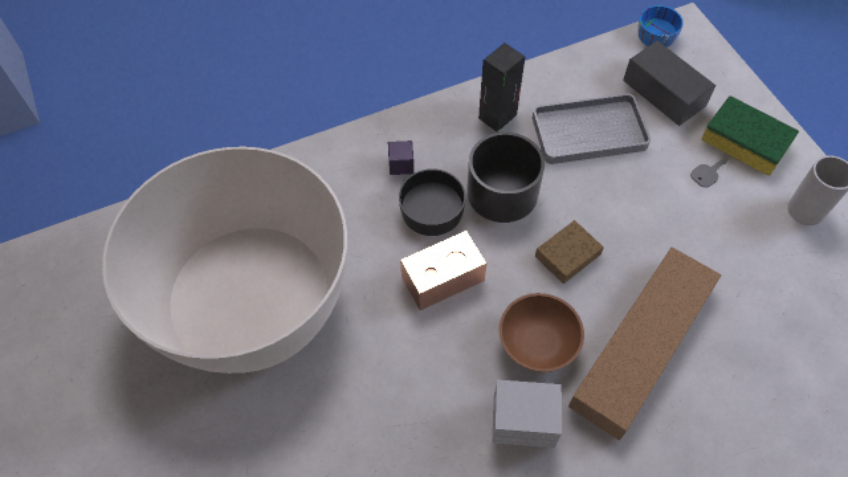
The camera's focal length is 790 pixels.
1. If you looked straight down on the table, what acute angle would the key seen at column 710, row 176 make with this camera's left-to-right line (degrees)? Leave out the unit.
38
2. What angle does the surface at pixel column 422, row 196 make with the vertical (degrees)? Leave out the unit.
90
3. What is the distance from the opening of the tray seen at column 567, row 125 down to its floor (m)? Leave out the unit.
0.011
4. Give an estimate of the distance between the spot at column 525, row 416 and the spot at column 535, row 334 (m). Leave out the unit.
0.111
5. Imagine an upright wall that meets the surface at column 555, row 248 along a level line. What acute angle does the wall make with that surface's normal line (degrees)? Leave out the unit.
0
